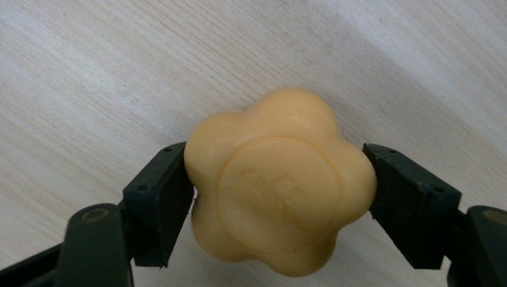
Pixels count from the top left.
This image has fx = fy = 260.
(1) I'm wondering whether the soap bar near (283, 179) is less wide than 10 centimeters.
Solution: Yes
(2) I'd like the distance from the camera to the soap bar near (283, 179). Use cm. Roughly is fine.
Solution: 7
